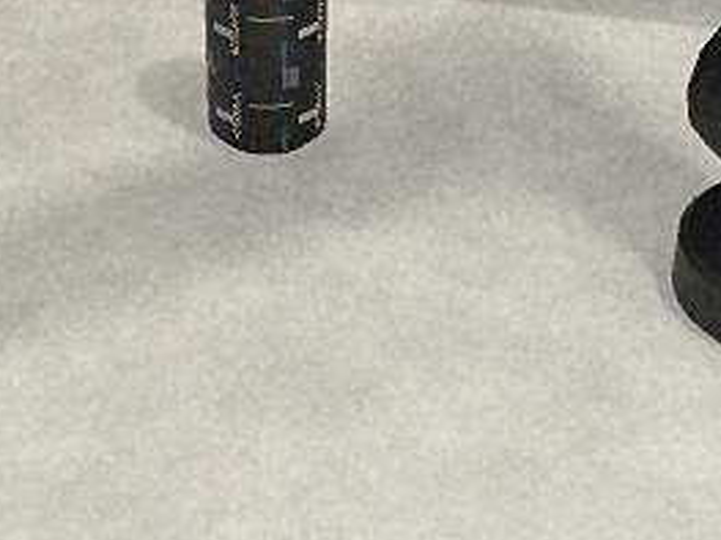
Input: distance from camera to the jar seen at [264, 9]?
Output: approx. 93.6 cm
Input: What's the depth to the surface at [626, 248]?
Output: approx. 93.7 cm
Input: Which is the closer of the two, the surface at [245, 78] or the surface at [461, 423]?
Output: the surface at [461, 423]
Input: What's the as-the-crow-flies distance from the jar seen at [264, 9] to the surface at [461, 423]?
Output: approx. 24.0 cm
